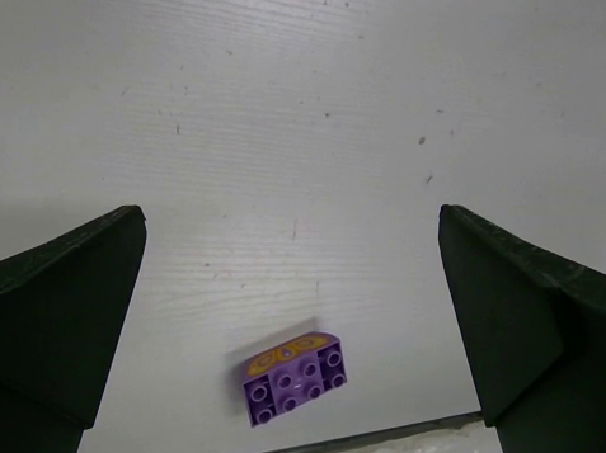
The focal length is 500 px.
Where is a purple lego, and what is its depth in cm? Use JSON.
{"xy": [287, 376], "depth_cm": 27.9}
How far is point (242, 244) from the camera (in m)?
0.278
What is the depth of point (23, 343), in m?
0.089
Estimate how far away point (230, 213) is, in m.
0.273
